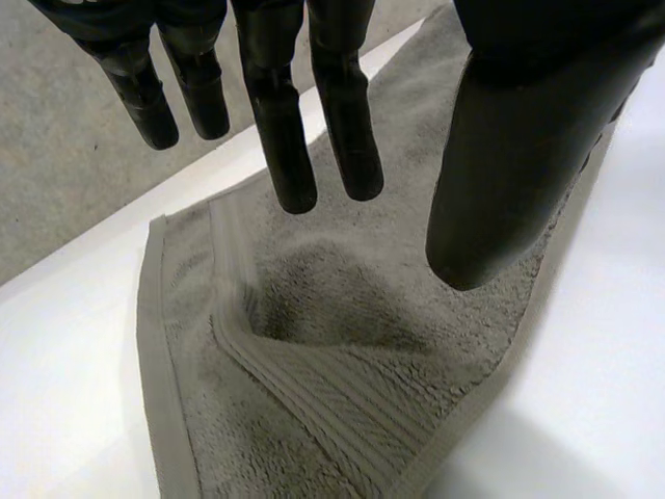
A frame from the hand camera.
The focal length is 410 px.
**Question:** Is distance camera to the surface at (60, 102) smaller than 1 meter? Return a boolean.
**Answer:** true

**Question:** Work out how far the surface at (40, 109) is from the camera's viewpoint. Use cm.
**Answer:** 59.0 centimeters

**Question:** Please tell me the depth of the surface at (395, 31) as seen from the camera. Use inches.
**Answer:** 34.1 inches

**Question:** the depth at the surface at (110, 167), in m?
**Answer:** 0.659 meters

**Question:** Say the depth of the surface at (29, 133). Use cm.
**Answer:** 59.2 centimeters

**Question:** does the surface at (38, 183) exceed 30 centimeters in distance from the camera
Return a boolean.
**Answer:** true

